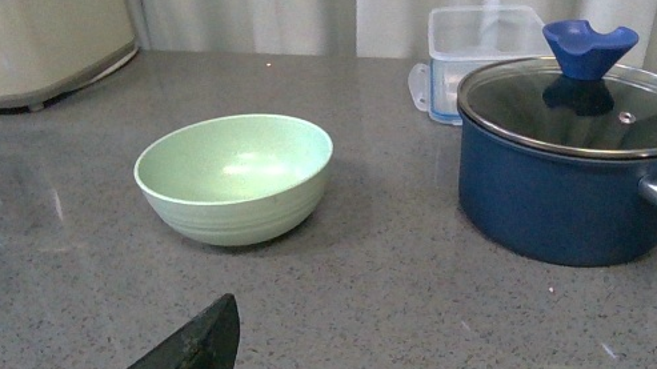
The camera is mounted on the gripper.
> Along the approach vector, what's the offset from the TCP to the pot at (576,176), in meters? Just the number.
0.20
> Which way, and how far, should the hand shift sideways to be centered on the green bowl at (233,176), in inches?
6 left
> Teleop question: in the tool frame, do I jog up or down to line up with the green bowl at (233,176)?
down
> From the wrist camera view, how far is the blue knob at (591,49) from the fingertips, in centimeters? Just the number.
28
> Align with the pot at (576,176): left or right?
right
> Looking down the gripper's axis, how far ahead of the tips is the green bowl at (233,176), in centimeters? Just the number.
30
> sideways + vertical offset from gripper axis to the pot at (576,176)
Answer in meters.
0.09 right; 0.08 down
